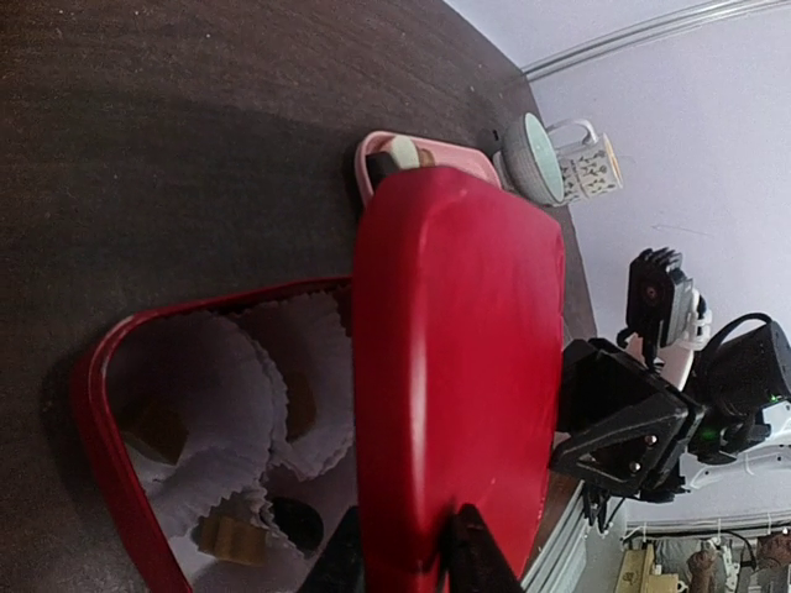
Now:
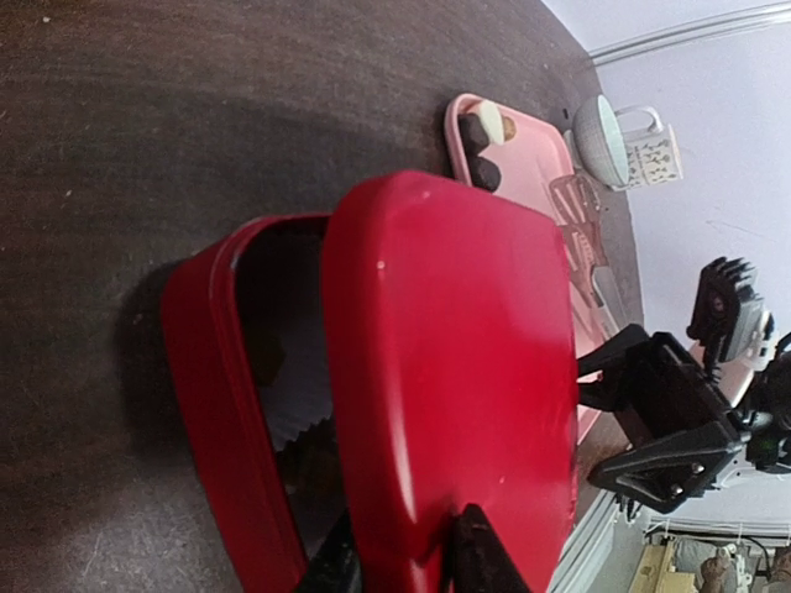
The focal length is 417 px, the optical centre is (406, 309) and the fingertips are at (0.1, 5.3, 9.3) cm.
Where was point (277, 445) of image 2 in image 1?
[192, 521]
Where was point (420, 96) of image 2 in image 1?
[327, 140]
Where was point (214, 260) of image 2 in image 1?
[91, 362]
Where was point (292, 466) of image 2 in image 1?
[209, 538]
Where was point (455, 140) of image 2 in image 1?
[364, 181]
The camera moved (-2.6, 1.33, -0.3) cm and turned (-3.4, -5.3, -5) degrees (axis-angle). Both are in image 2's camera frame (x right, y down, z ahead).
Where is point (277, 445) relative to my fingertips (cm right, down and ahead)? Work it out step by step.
Same point in image 1: (192, 521)
Lens distortion: too large to triangulate
Depth: about 13.9 cm
Right of the camera: about -4.6 cm
Down from the camera: about 4.9 cm
From the fingertips = (right, down, depth) - fingertips = (-4.6, 4.9, 13.9) - (0.1, 5.3, 9.3) = (-4.7, -0.4, 4.6) cm
If I closed now, would that point be between the fingertips? no
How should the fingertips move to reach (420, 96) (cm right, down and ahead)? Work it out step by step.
Same point in image 1: (327, 140)
Lens distortion: too large to triangulate
Depth: about 24.5 cm
Right of the camera: about 0.9 cm
Down from the camera: about -13.7 cm
From the fingertips = (right, down, depth) - fingertips = (0.9, -13.7, 24.5) - (0.1, 5.3, 9.3) = (0.8, -19.0, 15.2) cm
If I closed now, would that point be between the fingertips? no
